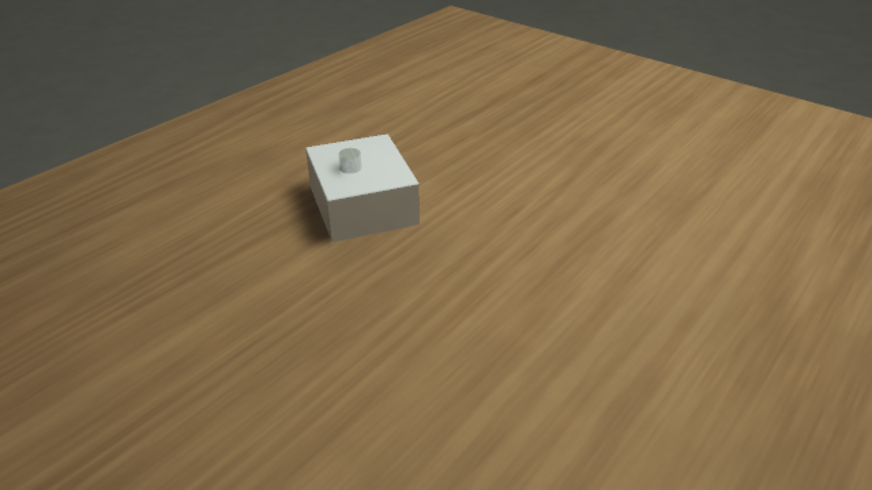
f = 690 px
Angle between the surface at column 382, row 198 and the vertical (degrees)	1°
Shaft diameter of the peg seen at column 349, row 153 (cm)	1.3 centimeters
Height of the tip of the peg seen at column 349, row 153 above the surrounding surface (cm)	1.0 centimeters
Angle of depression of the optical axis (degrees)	37°
